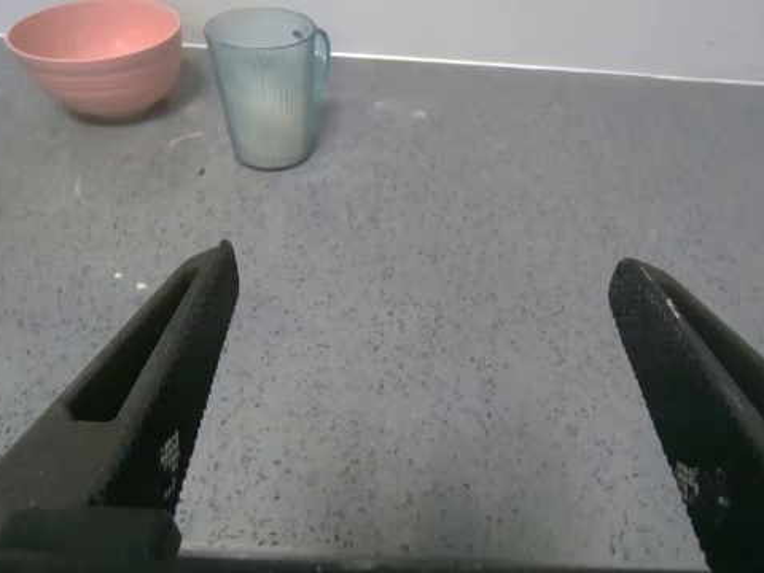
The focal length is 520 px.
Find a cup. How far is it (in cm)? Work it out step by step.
Position in the image: (266, 85)
Opposite edges: (221, 98), (328, 71)
Apparent size = √((328 − 221)² + (98 − 71)²) = 110 px
True size ≈ 8.8 cm
Depth = focal length × true size / apparent size = 520 × 8.8 / 110 = 41.6 cm
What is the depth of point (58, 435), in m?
0.071
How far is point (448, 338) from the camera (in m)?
0.334
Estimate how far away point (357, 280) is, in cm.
36.5
